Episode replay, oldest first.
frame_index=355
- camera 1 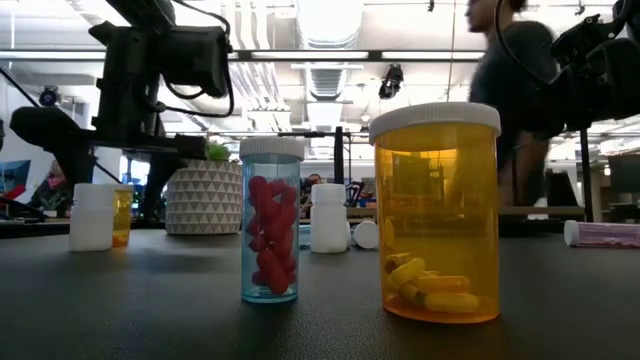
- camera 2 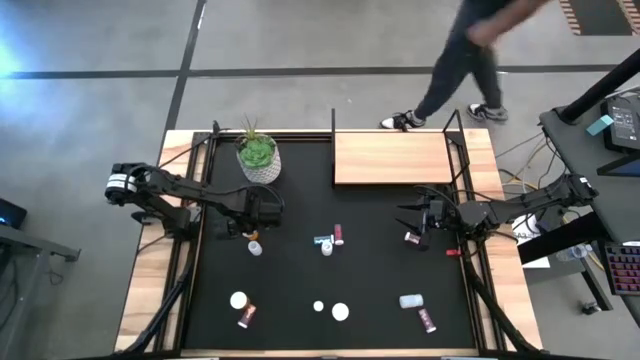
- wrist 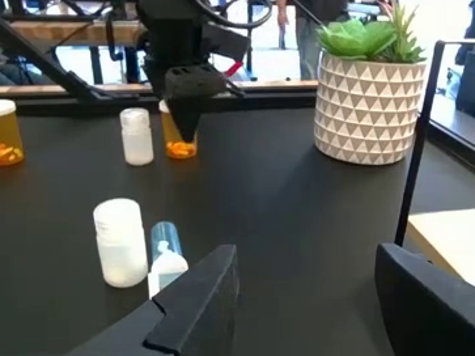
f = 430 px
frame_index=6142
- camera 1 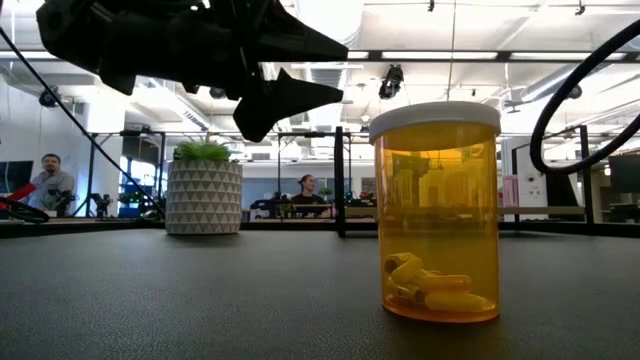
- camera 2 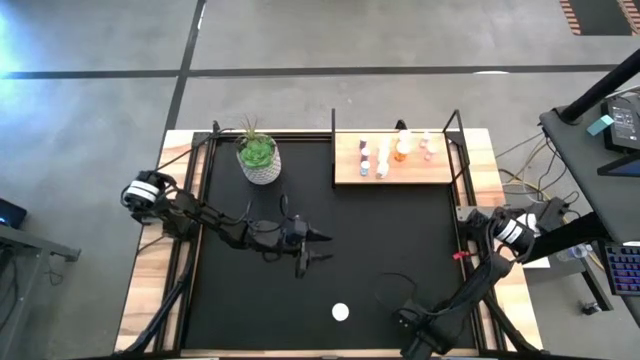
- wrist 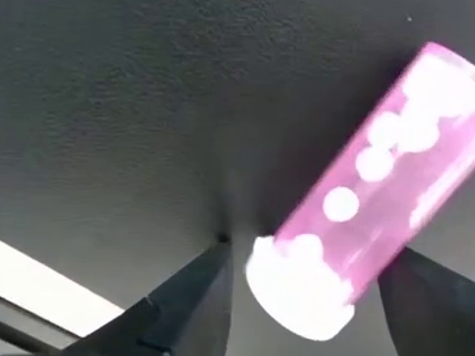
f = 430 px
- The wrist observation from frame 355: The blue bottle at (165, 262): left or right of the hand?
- left
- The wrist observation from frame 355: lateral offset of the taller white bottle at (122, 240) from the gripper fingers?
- 0.119 m left
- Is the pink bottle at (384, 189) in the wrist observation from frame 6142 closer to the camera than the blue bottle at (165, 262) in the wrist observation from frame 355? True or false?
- true
